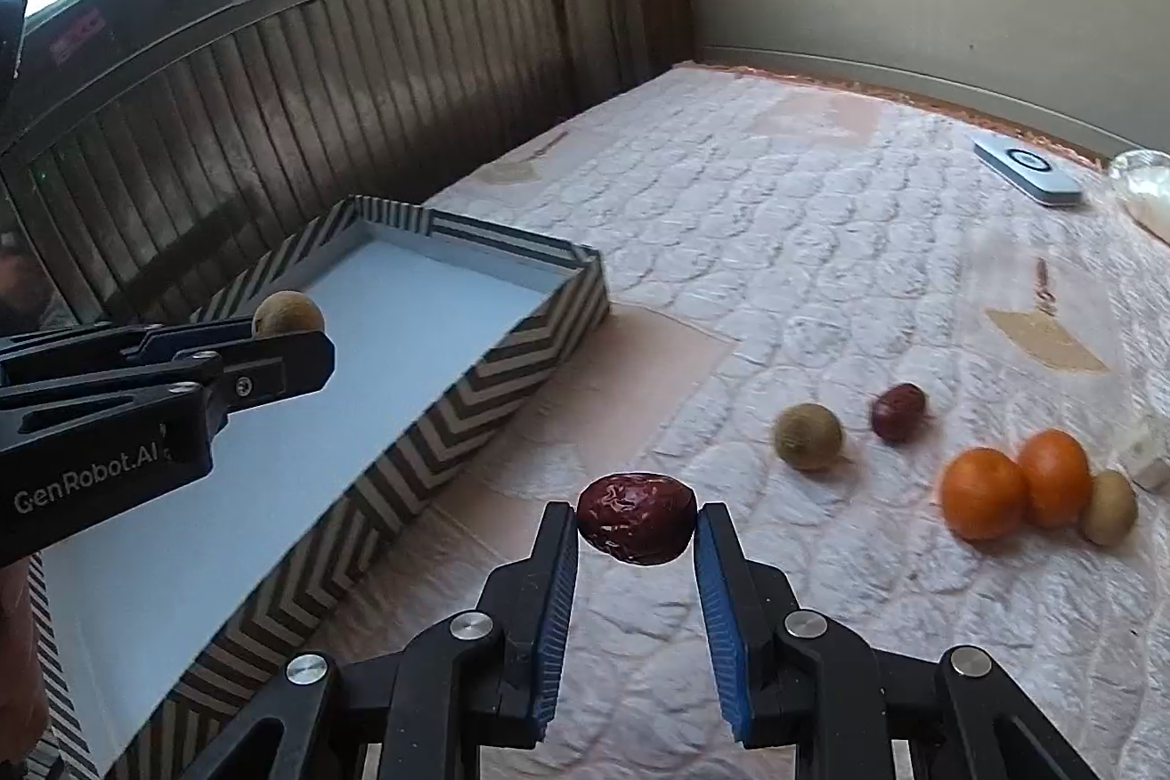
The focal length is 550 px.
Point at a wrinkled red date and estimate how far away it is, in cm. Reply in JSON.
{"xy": [637, 519], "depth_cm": 11.6}
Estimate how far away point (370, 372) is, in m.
0.256
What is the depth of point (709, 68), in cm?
57.2
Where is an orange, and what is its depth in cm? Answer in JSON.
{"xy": [984, 487], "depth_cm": 14.8}
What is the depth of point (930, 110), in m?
0.444
